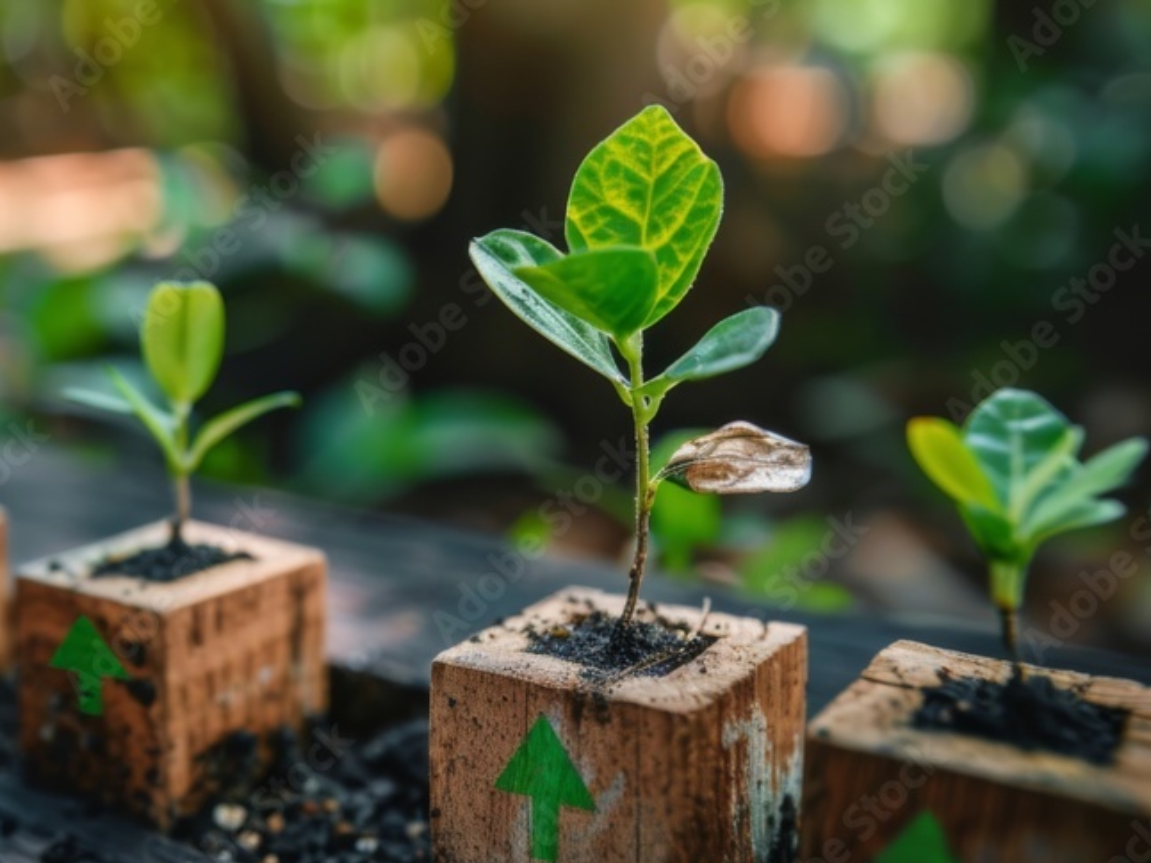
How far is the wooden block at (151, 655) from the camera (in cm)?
40.9
